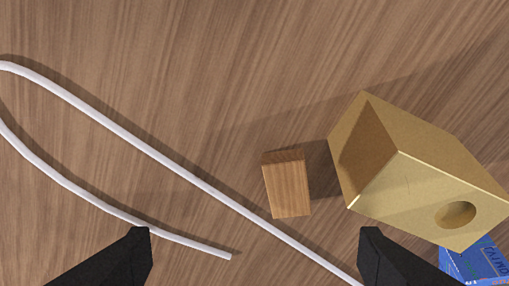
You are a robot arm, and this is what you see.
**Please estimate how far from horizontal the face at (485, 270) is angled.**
90°

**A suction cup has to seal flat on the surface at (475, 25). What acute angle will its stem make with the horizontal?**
90°

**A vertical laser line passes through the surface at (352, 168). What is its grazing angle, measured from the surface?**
0°

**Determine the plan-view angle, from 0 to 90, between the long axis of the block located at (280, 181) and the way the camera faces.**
14°

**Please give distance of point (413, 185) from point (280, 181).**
3in

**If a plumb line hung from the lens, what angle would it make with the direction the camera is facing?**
33°

